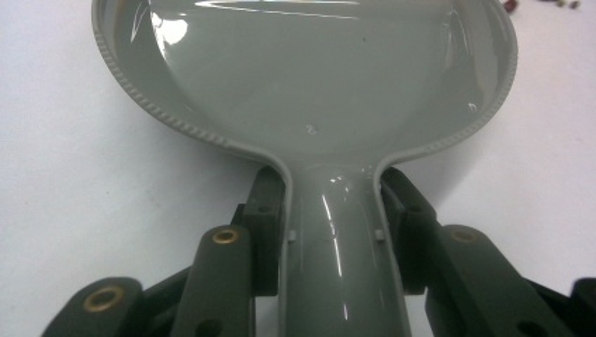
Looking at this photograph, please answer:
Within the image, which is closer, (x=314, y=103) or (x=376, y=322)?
(x=376, y=322)

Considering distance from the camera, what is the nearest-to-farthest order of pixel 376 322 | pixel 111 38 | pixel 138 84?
pixel 376 322 → pixel 138 84 → pixel 111 38

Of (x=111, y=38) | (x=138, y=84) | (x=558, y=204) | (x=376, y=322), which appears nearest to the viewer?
(x=376, y=322)

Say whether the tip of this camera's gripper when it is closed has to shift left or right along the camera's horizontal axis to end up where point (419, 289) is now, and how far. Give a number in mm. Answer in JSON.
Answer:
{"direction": "right", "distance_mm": 21}

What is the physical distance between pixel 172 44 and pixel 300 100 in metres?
0.07

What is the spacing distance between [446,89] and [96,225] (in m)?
0.17

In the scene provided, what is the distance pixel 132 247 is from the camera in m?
0.12

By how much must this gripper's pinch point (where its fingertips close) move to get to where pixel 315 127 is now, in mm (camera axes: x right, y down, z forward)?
(-2, -25, 16)

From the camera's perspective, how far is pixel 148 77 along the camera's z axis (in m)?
0.12

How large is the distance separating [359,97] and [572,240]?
0.394 ft

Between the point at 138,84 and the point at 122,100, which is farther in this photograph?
the point at 122,100

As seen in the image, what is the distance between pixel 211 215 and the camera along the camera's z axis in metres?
0.13

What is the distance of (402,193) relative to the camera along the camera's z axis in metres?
0.08

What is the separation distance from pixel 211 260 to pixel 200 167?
0.09 metres

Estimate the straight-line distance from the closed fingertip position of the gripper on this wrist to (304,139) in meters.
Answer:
0.02

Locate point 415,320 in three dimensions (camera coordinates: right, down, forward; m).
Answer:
(0.035, 0.046, 0.092)

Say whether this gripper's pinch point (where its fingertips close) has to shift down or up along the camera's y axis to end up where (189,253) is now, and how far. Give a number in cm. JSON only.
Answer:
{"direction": "down", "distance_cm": 2.8}

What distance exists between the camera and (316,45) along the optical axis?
161 mm

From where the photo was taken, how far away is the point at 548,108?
7.04 inches

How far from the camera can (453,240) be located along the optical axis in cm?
6.6

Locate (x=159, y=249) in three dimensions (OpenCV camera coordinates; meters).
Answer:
(-0.057, 0.033, 0.125)

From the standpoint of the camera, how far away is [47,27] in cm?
16.9

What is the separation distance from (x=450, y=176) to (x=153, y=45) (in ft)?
0.51

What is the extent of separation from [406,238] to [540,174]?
13.1 cm

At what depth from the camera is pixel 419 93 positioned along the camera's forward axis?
0.15m

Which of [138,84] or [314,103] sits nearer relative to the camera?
[138,84]

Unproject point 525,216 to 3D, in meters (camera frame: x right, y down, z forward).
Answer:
(0.109, 0.023, 0.145)
